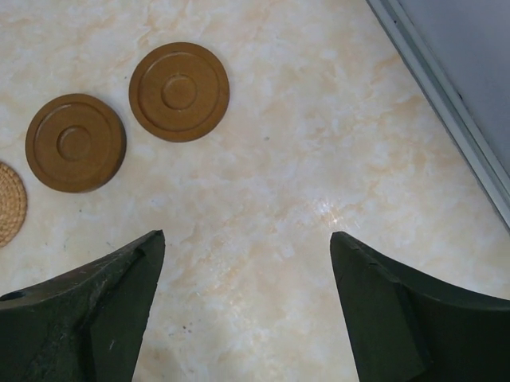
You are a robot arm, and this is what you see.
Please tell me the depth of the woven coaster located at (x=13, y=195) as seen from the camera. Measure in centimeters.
34.1 centimeters
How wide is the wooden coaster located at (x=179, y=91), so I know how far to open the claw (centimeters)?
10.9 centimeters
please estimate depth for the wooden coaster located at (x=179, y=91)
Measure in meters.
0.338 meters
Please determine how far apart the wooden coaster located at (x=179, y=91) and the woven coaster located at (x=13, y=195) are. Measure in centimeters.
21.7 centimeters
